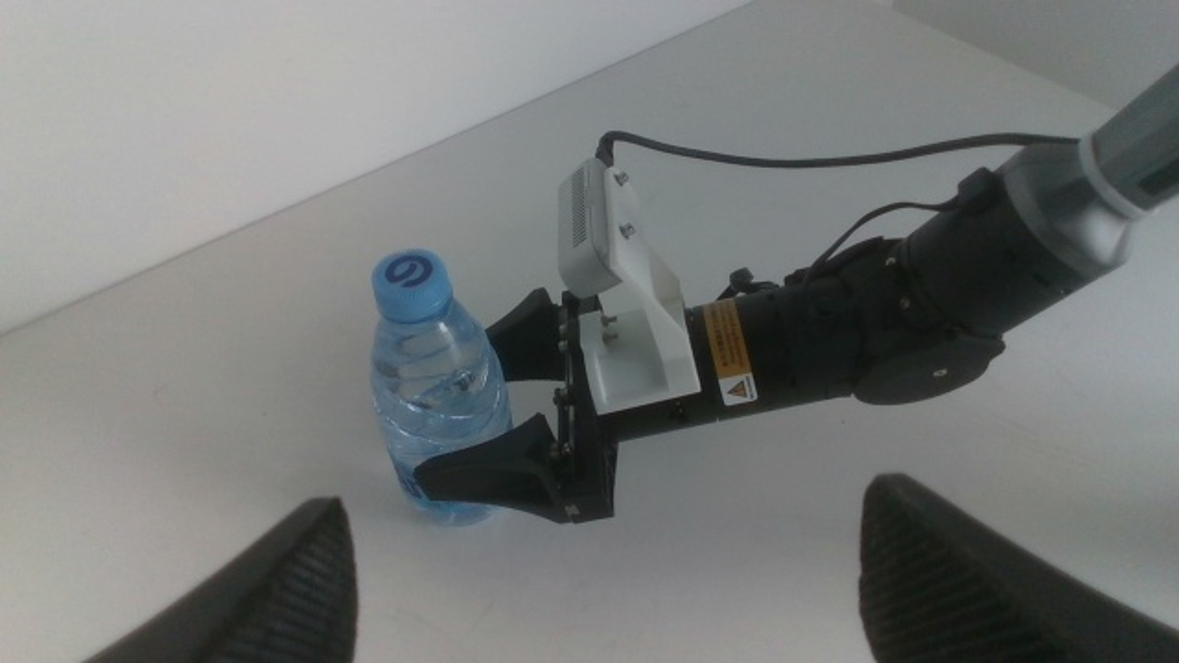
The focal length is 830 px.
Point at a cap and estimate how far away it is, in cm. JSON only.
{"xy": [411, 282], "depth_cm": 33.6}
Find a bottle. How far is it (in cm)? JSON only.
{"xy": [439, 389], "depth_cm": 36.6}
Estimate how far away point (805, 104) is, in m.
0.69
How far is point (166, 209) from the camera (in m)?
0.57
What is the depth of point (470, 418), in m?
0.38
